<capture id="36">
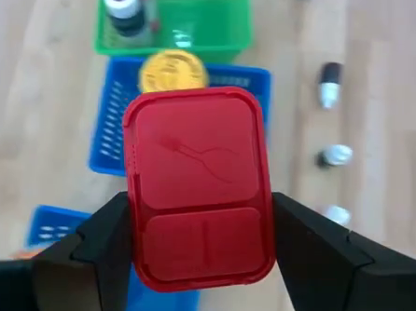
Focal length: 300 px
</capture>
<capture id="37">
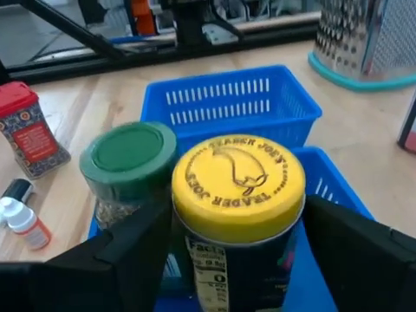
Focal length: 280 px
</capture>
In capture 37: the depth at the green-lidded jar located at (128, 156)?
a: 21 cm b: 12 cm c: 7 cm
b: 12 cm

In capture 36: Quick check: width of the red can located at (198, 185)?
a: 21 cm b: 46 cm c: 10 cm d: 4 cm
d: 4 cm

